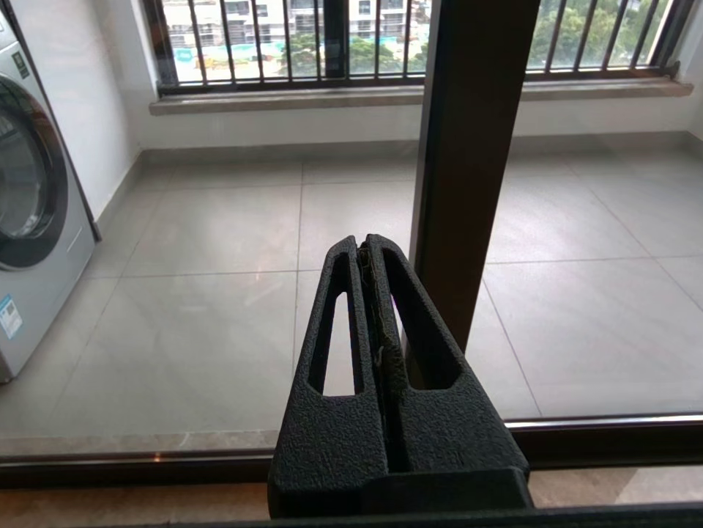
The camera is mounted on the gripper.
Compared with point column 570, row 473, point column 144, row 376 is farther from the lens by 0.18 m.
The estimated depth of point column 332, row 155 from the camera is 2.14 m.
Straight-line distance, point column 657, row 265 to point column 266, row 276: 1.29 m.
